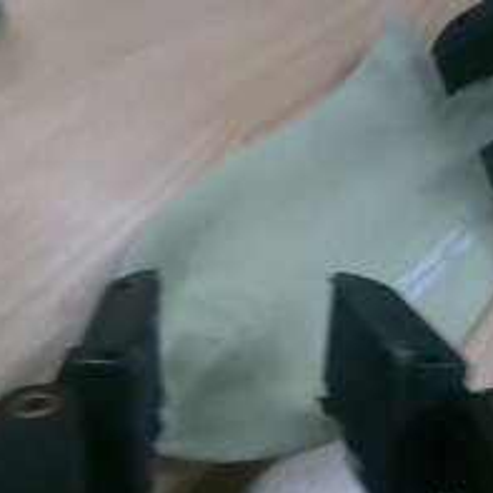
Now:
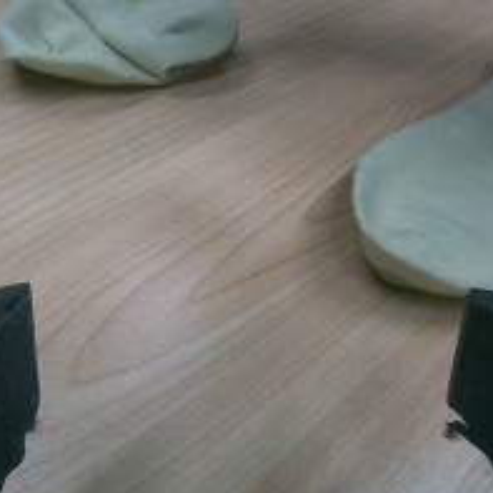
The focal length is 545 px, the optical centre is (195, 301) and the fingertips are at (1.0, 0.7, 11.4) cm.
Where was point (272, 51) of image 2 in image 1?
[58, 29]
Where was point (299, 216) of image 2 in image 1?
[50, 305]
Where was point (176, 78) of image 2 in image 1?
out of view
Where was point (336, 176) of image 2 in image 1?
[118, 230]
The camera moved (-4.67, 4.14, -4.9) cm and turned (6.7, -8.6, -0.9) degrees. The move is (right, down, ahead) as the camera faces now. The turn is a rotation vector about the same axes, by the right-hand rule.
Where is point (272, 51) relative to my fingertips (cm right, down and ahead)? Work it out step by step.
In image 1: (58, 29)
Lens distortion: small
With the camera's turn undone = (58, 29) rotated by (-6.7, 8.6, 0.9) degrees = (150, 109)
Shift in x = 150 - 272 = -122 px
Pixels from centre = 150 - 195 = -45 px
Depth = (focal length × move right - pixels from centre × move ahead) / shift = (545 × (-4.67) - (-45) × (-4.9)) / (-122) = (-2545.15 - 220.5) / (-122) = -2765.65 / (-122) = 22.7 cm
Right of the camera = (x - centre x) × depth / focal length = (272 - 195) × 22.7 / 545 = 3.2 cm
Down from the camera = (y - centre y) × depth / focal length = (51 - 301) × 22.7 / 545 = -10.4 cm
Offset = (right, down, depth) - fingertips = (3.2, -10.4, 22.7) - (1.0, 0.7, 11.4) = (2.2, -11.1, 11.3) cm
Would the fingertips close on that exact spot? no
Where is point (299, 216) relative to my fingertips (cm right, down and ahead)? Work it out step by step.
In image 1: (50, 305)
Lens distortion: small
With the camera's turn undone = (50, 305) rotated by (-6.7, 8.6, 0.9) degrees = (134, 367)
Shift in x = 134 - 299 = -165 px
Pixels from centre = 134 - 195 = -61 px
Depth = (focal length × move right - pixels from centre × move ahead) / shift = (545 × (-4.67) - (-61) × (-4.9)) / (-165) = (-2545.15 - 298.9) / (-165) = -2844.05 / (-165) = 17.2 cm
Right of the camera = (x - centre x) × depth / focal length = (299 - 195) × 17.2 / 545 = 3.3 cm
Down from the camera = (y - centre y) × depth / focal length = (216 - 301) × 17.2 / 545 = -2.7 cm
Offset = (right, down, depth) - fingertips = (3.3, -2.7, 17.2) - (1.0, 0.7, 11.4) = (2.3, -3.4, 5.8) cm
Would the fingertips close on that exact spot? no
